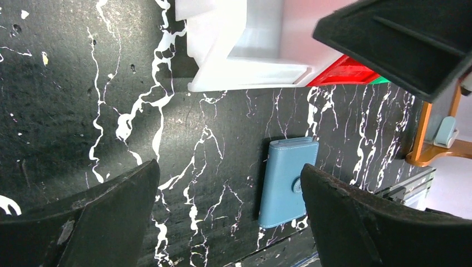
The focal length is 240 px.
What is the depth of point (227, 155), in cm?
24.6
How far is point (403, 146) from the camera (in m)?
0.51
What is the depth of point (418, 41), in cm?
12.4
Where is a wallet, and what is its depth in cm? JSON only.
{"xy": [294, 151], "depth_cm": 27.2}
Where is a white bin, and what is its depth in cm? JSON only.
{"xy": [254, 50], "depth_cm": 22.8}
